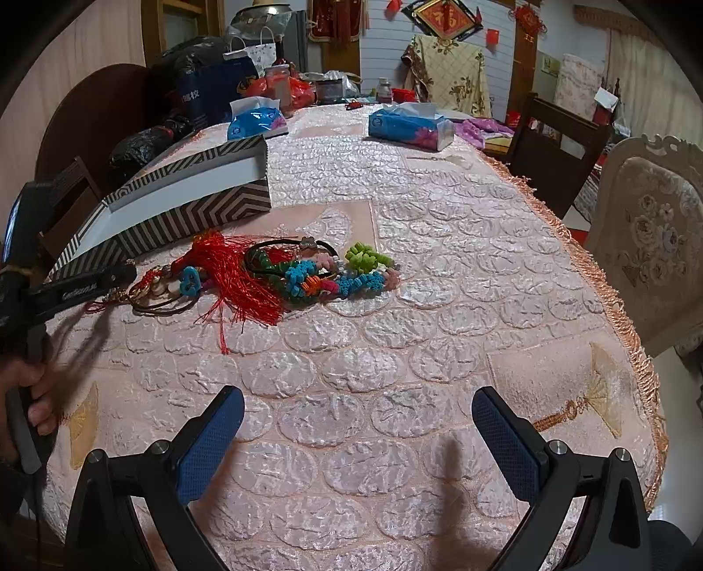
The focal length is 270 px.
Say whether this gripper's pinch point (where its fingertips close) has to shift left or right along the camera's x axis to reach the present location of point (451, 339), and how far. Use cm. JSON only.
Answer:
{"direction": "right", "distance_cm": 5.8}

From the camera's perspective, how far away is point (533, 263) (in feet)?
0.654

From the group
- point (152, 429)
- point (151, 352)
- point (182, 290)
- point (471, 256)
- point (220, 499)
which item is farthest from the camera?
point (471, 256)

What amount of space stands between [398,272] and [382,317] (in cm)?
3.7

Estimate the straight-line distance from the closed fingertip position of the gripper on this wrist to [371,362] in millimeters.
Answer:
23

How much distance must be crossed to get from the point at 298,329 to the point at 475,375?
108 mm

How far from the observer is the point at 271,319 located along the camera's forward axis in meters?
0.169

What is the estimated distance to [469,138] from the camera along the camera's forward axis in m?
1.554

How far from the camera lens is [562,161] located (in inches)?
20.37

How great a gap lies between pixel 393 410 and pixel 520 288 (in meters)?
0.138

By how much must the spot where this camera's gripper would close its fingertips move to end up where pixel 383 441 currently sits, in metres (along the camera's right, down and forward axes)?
(0.014, 0.026, -0.008)

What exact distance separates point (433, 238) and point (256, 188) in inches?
6.69

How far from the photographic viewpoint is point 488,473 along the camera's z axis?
0.105 metres

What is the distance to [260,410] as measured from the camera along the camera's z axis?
132mm

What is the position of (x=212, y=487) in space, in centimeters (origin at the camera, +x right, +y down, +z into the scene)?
(-7.1, 8.9, 10.3)

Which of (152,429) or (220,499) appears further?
(152,429)

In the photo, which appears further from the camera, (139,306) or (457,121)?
(457,121)

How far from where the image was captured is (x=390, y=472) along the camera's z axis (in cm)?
11.1

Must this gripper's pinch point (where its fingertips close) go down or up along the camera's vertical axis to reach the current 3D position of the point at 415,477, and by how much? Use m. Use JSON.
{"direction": "down", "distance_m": 0.041}

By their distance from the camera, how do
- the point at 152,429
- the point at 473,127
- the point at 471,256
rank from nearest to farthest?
the point at 152,429
the point at 471,256
the point at 473,127

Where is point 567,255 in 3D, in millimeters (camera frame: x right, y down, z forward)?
(216, -57, 208)

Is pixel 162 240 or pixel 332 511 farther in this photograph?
pixel 162 240

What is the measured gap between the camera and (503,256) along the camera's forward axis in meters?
0.203

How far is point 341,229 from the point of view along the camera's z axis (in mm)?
228

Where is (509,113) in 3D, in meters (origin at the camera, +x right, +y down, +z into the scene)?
(1.838, -2.341, 2.137)

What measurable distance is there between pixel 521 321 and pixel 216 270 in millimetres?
222

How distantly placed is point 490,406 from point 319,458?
0.081 meters
